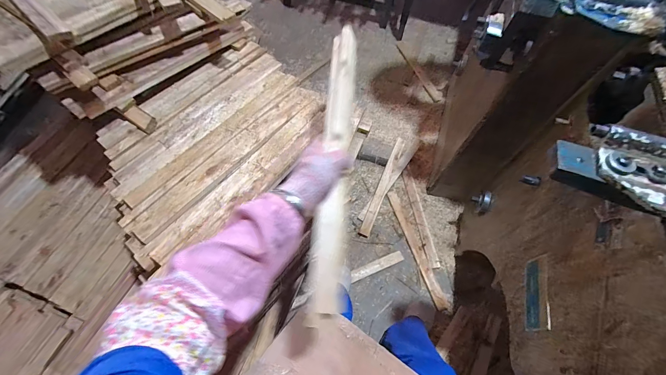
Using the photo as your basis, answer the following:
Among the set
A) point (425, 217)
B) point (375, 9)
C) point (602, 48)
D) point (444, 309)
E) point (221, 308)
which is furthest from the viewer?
point (375, 9)

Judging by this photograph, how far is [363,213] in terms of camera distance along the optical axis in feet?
4.004

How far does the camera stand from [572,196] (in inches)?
24.54

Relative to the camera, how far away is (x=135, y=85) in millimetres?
693

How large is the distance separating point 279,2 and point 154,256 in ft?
5.497

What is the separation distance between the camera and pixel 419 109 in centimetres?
147.9

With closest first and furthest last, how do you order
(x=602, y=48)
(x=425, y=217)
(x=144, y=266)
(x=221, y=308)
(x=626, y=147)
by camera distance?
(x=221, y=308) → (x=626, y=147) → (x=144, y=266) → (x=602, y=48) → (x=425, y=217)

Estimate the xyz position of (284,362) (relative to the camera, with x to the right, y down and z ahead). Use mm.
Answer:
(-87, 314, 532)

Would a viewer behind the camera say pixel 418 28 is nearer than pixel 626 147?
No

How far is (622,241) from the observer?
482 mm

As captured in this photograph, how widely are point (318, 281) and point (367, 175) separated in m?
0.920

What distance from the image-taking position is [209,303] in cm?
31.3

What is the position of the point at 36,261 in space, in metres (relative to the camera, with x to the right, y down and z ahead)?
(-0.779, 0.193, 0.779)

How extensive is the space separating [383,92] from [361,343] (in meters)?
1.245

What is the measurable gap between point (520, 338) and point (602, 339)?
19.9cm

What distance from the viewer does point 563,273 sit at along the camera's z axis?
0.578 m

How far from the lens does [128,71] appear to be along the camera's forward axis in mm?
672

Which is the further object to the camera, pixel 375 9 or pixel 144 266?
pixel 375 9

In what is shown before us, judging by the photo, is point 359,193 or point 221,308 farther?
point 359,193

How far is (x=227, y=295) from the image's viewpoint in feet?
1.110

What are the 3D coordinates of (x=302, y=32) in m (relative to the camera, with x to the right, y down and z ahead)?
(-0.177, -0.890, 1.694)

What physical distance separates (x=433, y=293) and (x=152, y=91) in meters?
1.079

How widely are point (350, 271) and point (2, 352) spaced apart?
0.913m
